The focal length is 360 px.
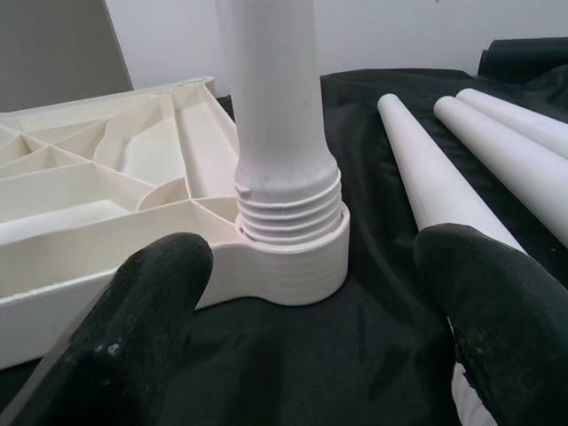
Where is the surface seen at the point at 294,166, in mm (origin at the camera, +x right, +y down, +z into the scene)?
(4, -15, 136)

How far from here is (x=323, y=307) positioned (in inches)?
6.10

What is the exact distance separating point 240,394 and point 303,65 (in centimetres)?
11.5

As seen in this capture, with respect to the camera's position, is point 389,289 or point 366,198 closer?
point 389,289

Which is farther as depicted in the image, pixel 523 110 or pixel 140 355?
pixel 523 110

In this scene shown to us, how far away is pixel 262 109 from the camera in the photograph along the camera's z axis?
128mm

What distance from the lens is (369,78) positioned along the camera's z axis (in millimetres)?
447

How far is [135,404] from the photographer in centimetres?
6.0

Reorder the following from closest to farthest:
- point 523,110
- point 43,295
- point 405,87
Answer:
point 43,295 → point 523,110 → point 405,87

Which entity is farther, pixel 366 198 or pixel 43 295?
pixel 366 198

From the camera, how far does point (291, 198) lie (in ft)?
0.449

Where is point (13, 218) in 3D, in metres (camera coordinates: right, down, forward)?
(-0.179, 0.009, 0.237)

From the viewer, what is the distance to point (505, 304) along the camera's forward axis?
6.6cm

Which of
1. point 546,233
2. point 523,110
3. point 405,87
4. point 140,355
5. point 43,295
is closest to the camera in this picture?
point 140,355

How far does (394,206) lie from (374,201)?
0.045ft

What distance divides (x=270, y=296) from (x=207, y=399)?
48 millimetres

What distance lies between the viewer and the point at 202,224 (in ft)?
0.580

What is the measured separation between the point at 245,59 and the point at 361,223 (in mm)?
117

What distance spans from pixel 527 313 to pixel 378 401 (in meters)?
0.071

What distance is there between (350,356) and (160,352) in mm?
84

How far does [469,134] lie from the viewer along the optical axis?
0.883 ft

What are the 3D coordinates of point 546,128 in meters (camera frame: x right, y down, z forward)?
(0.176, -0.052, 0.243)

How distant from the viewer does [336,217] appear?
0.490 feet
